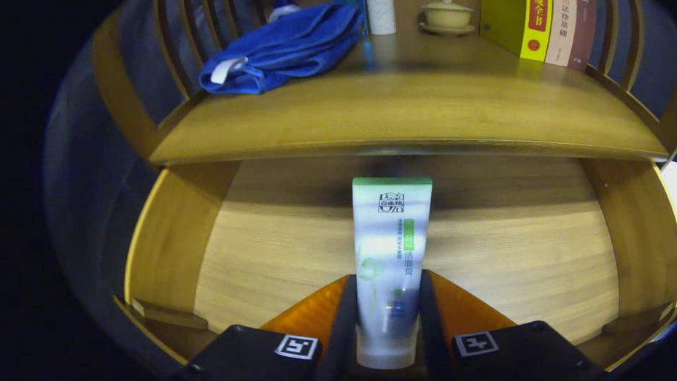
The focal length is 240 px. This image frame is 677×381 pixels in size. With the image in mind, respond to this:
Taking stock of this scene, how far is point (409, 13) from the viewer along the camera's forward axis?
288 mm

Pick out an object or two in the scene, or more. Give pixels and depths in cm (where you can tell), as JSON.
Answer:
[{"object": "open wooden drawer", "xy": [171, 240]}, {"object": "folded blue cloth", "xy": [287, 47], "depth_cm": 18.4}, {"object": "wooden countertop", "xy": [411, 116], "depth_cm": 13.8}, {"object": "saucer", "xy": [448, 31], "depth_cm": 24.5}]

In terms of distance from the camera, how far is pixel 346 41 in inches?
8.66

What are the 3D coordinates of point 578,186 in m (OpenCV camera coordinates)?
(0.290, -0.003, 0.182)

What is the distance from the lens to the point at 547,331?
1.63 inches

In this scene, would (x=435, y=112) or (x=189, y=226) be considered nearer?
(x=435, y=112)

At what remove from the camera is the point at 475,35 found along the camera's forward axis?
26.0cm

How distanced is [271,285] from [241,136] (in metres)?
0.169

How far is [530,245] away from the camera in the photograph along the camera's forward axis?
17.3 cm

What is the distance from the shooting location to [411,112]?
0.141 meters

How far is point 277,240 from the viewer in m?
0.259

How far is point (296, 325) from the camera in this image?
8.4 cm

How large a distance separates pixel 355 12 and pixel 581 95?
276mm

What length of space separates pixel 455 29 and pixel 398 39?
89mm

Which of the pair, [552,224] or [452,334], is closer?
[452,334]

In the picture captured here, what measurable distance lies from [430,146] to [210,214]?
29.0 centimetres

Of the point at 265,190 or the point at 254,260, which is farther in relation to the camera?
the point at 265,190

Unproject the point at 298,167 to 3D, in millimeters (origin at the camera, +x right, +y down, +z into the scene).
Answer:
(-54, -35, 319)
